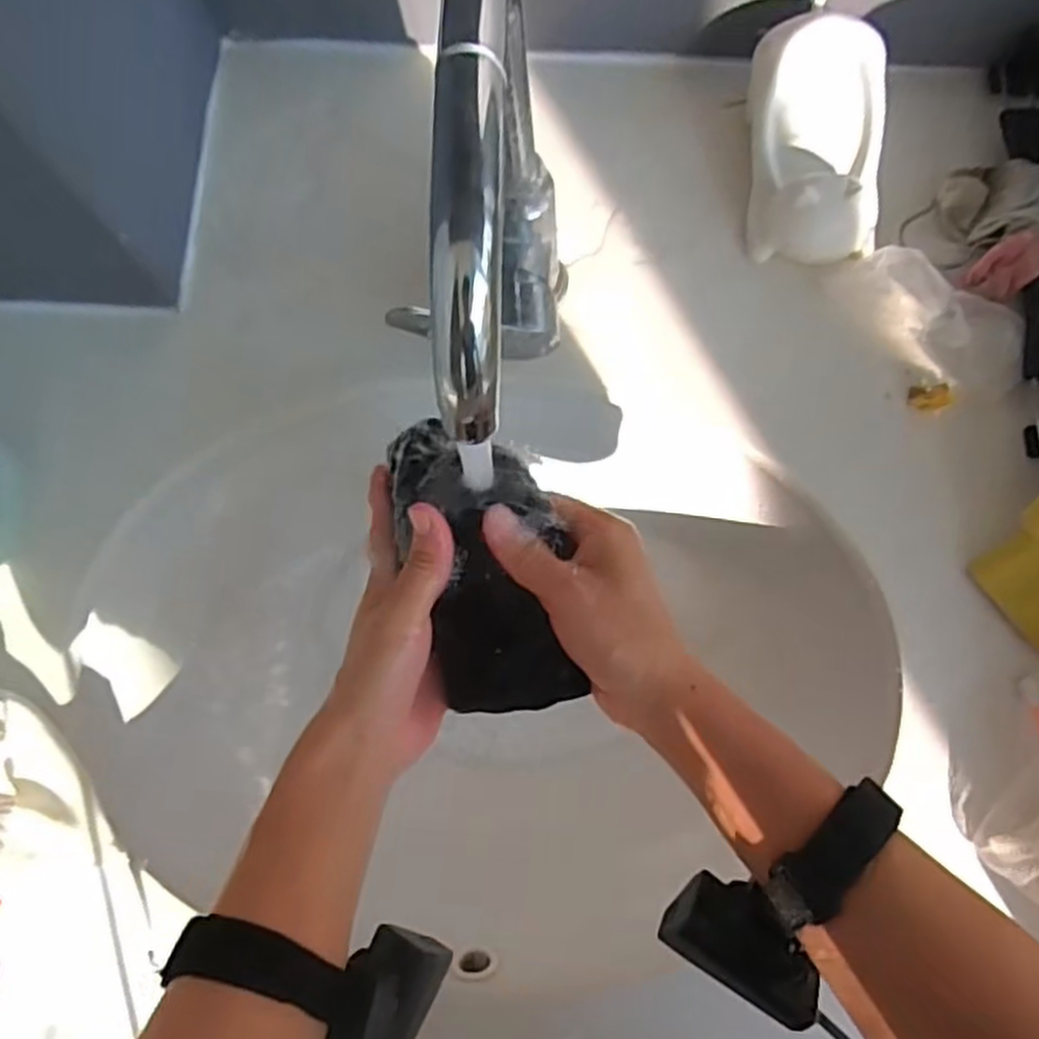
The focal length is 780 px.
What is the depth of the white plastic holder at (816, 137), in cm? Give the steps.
Opposite edges: (818, 9), (814, 265)
Physical span ≈ 16.1 cm
Span in the image = √((818 - 814)² + (265 - 9)²) = 256 px
Distance from the camera = focal length × physical span / span in the image = 780 × 16.1 / 256 = 49.1 cm
